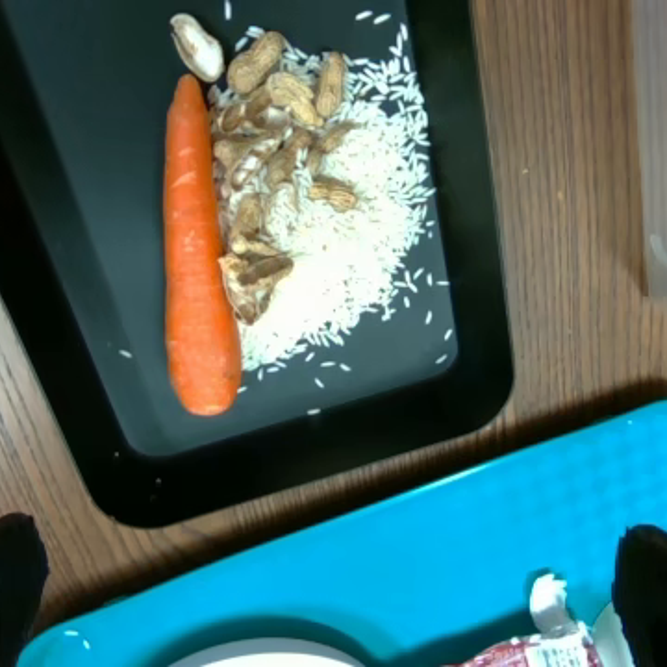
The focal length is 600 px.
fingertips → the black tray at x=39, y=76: 21.4 cm
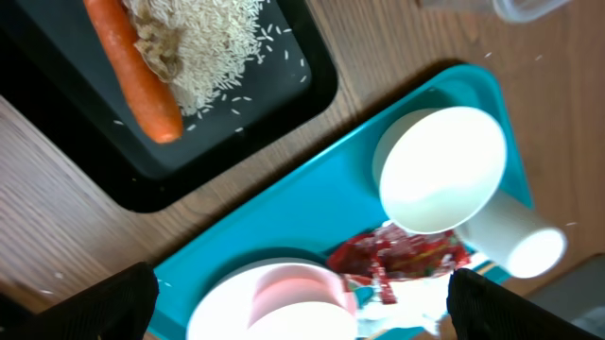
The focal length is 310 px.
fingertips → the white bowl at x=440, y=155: 24.0 cm
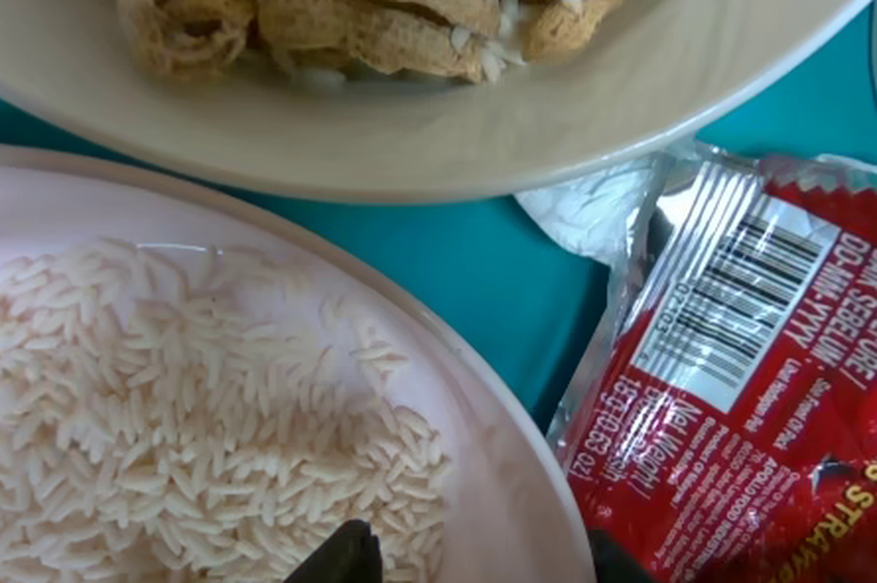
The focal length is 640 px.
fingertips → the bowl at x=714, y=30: 7.5 cm
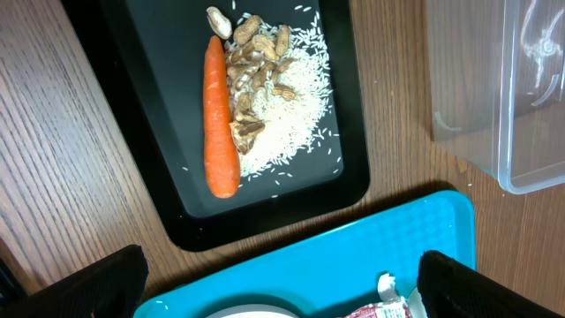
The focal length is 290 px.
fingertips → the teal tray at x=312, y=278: 27.5 cm
